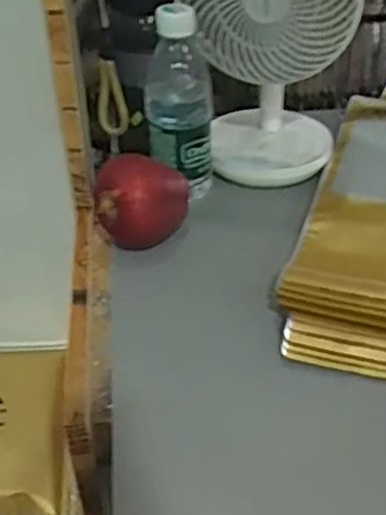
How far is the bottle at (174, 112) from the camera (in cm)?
64.3
